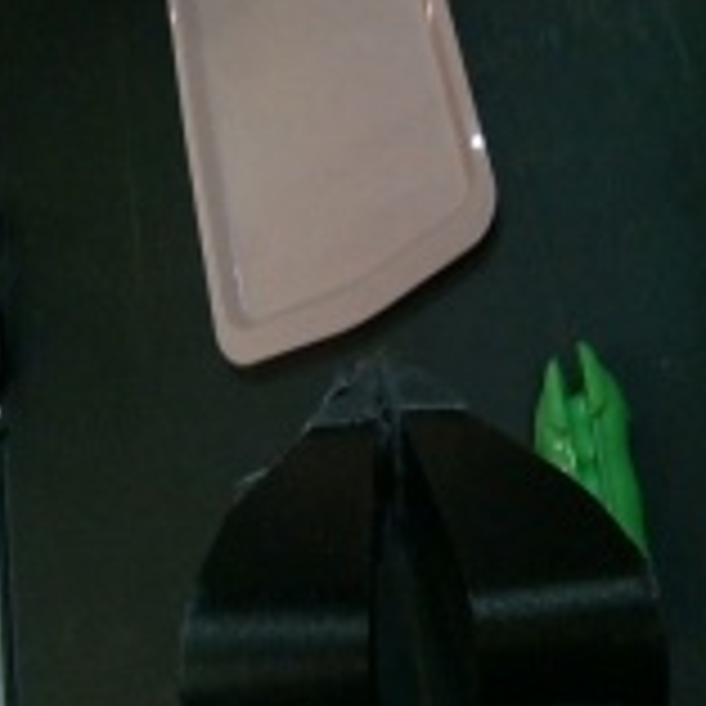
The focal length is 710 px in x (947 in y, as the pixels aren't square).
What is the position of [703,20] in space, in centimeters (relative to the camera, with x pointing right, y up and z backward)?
(15.7, 11.2, -30.9)

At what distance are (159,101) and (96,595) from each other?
0.22 m

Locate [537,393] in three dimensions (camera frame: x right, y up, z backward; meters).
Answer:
(0.079, -0.013, -0.305)

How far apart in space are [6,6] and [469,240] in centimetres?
38.1

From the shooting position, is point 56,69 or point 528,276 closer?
point 528,276

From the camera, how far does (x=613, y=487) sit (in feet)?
0.87

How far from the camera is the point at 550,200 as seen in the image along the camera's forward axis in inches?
12.60

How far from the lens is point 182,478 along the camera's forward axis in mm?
365

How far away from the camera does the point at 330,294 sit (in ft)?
1.14

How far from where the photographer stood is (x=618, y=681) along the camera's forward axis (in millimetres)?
72

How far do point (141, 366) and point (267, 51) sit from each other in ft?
0.49

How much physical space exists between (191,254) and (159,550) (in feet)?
0.40

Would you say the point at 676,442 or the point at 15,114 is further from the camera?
the point at 15,114

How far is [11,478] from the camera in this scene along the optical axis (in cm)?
40.9

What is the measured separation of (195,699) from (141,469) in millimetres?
319

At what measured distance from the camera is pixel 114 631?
362mm

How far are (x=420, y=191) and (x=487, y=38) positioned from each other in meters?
0.07

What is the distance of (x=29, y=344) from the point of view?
0.42 meters

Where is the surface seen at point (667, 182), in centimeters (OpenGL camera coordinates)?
(13.6, 5.5, -30.2)

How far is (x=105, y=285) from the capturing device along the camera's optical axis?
1.345 feet

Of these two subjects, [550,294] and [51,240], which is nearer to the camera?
[550,294]
